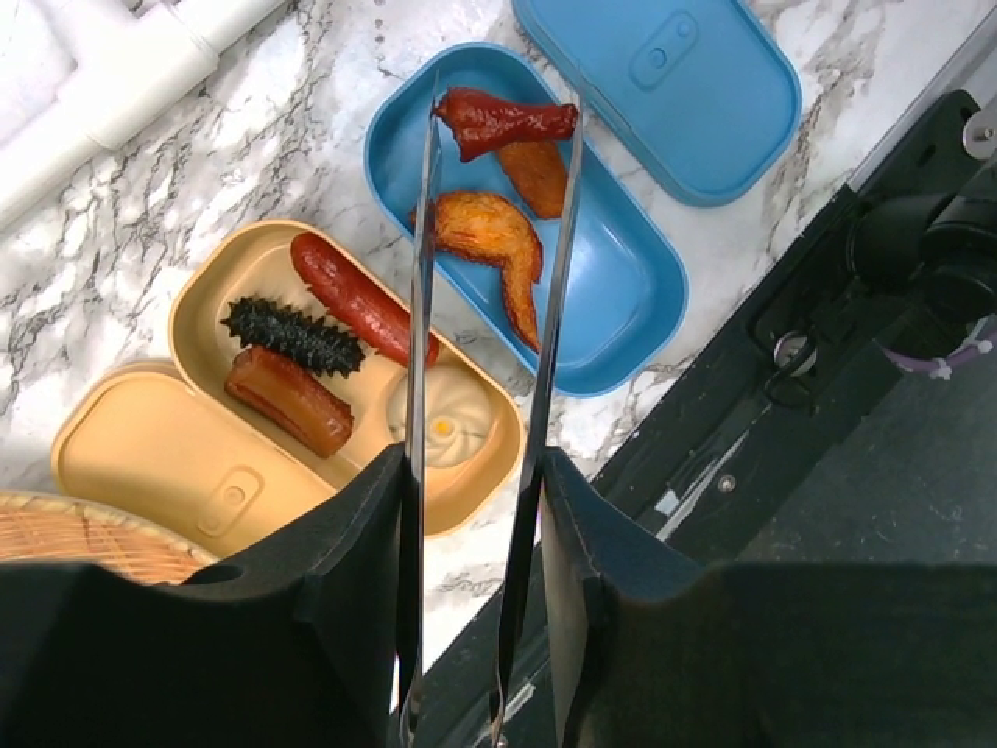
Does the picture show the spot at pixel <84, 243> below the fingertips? Nope
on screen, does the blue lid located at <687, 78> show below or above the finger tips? Above
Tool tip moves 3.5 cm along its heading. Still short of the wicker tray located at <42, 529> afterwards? Yep
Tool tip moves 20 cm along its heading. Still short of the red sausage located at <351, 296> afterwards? Nope
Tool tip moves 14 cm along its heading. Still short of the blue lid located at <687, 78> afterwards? Yep
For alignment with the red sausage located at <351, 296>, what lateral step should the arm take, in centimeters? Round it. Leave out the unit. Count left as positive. 7
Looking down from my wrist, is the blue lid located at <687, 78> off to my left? Nope
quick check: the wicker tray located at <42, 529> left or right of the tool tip left
